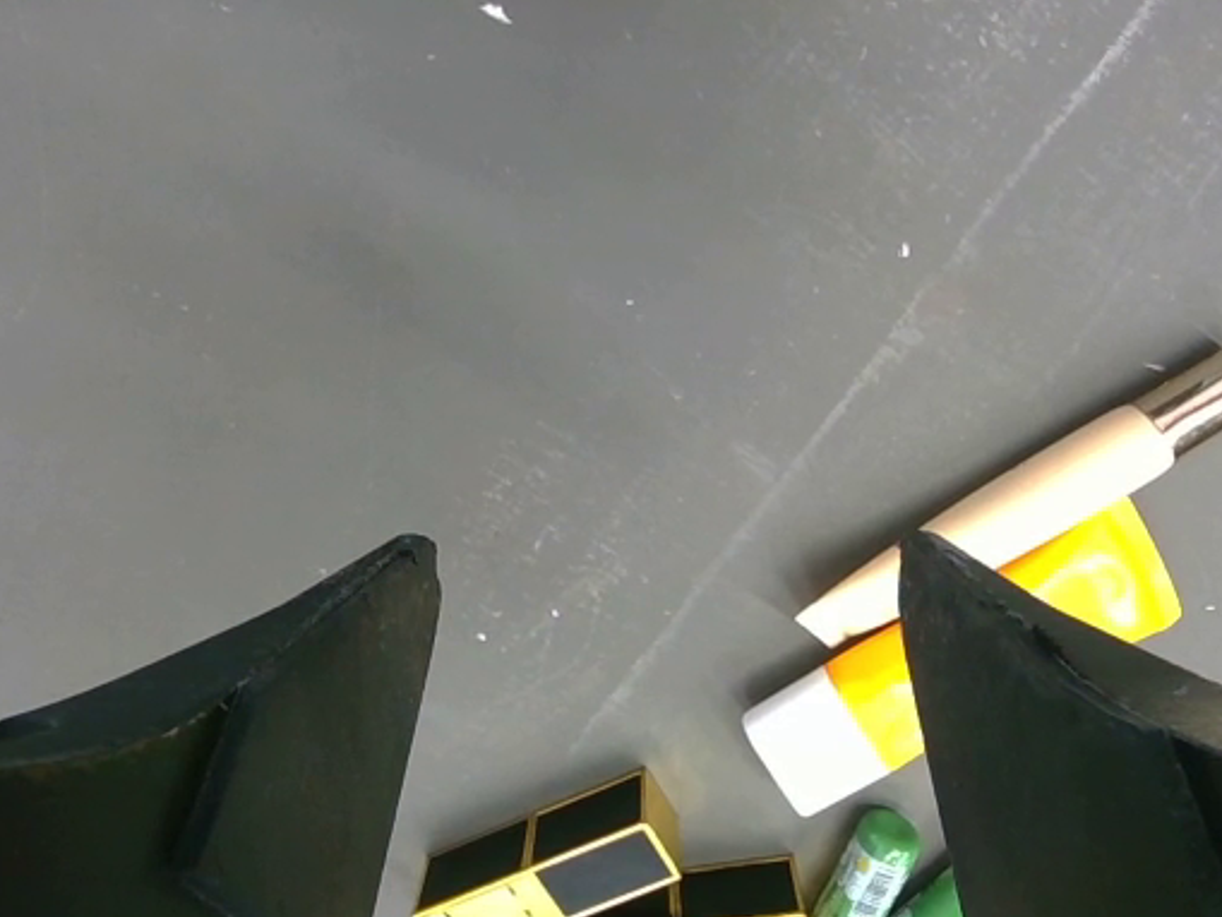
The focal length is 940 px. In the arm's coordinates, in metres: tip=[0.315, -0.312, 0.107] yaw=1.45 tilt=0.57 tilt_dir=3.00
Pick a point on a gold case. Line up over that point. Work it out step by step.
Gold case: at (601, 848)
Going straight down, the gripper lands at: (663, 407)
Error right in the picture ≈ -0.018 m
Error up in the picture ≈ -0.120 m
Picture right, in the arm's axes = (cos(yaw), sin(yaw)) = (cos(1.45), sin(1.45)) = (0.121, 0.993)
Picture up, in the arm's axes = (-sin(yaw), cos(yaw)) = (-0.993, 0.121)
Move = error right × picture right + error up × picture up = -0.018 × (0.121, 0.993) + (-0.120) × (-0.993, 0.121) = (0.117, -0.032) m
New position = tip + move = (0.315, -0.312) + (0.117, -0.032) = (0.432, -0.344) m
Distance to move = √(0.117² + (-0.032)²) = 0.121 m
Lined up before moving (within 0.02 m)? 0.121 ≥ 0.02, so no
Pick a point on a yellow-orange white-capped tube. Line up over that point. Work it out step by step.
Yellow-orange white-capped tube: at (841, 728)
Going straight down, the gripper lands at: (663, 407)
Error right in the picture ≈ 0.046 m
Error up in the picture ≈ -0.085 m
Picture right, in the arm's axes = (cos(yaw), sin(yaw)) = (cos(1.45), sin(1.45)) = (0.121, 0.993)
Picture up, in the arm's axes = (-sin(yaw), cos(yaw)) = (-0.993, 0.121)
Move = error right × picture right + error up × picture up = 0.046 × (0.121, 0.993) + (-0.085) × (-0.993, 0.121) = (0.090, 0.035) m
New position = tip + move = (0.315, -0.312) + (0.090, 0.035) = (0.405, -0.277) m
Distance to move = √(0.090² + 0.035²) = 0.097 m
Lined up before moving (within 0.02 m)? 0.097 ≥ 0.02, so no
